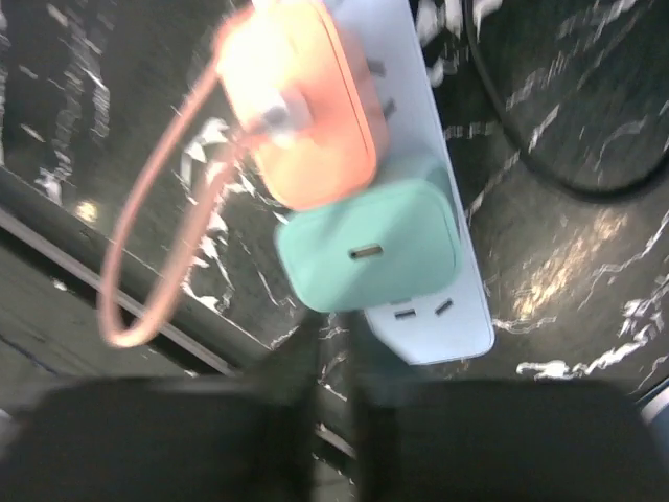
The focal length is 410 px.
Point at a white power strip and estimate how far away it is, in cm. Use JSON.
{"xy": [442, 326], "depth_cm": 14.8}
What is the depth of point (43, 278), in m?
0.22
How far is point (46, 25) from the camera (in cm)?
16.6
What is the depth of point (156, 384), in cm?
3.5
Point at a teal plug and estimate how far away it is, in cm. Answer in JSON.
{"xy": [379, 246], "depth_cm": 9.6}
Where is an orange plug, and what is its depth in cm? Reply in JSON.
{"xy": [289, 47], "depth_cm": 8.4}
